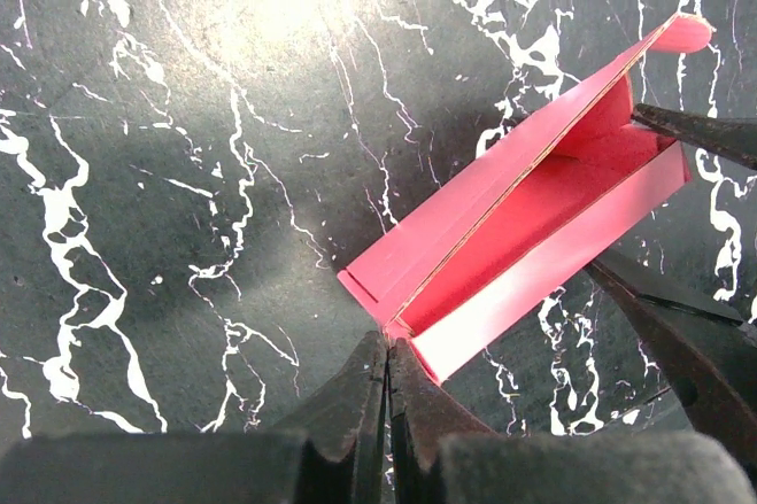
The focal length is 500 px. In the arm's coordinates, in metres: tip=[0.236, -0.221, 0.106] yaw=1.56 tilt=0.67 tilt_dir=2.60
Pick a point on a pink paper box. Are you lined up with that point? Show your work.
Pink paper box: pixel (514, 230)
Going straight down, the gripper lands at: (316, 262)
Offset right in the picture ≈ 0.063 m
Offset up in the picture ≈ 0.023 m
Picture right, in the arm's axes = (cos(yaw), sin(yaw)) = (cos(1.56), sin(1.56)) = (0.011, 1.000)
Picture up, in the arm's axes = (-sin(yaw), cos(yaw)) = (-1.000, 0.011)
Move = offset right · picture right + offset up · picture up = 0.063 · (0.011, 1.000) + 0.023 · (-1.000, 0.011) = (-0.022, 0.063) m
Goal = tip + move = (0.236, -0.221) + (-0.022, 0.063) = (0.214, -0.158) m
Distance to move = √((-0.022)² + 0.063²) = 0.067 m
Lined up (within 0.02 m)? 0.067 ≥ 0.02, so no
